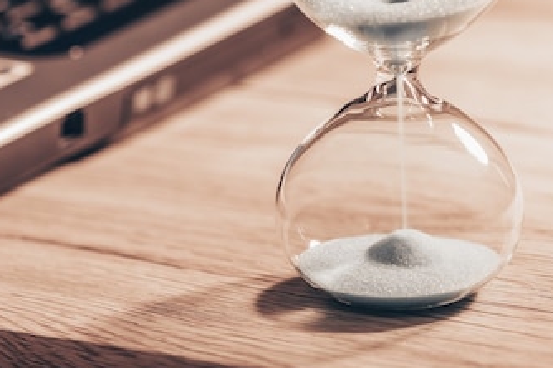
Question: Along whichever side is longest, how long is the sand pile in bottom bulb at pixel (x=398, y=269)?
Answer: around 4.2 centimetres

Question: distance camera the hourglass at pixel (x=394, y=9)
Answer: around 42.3 centimetres

Question: What's the camera depth reading for the sand pile in bottom bulb at pixel (x=398, y=269)?
Answer: around 44.0 centimetres

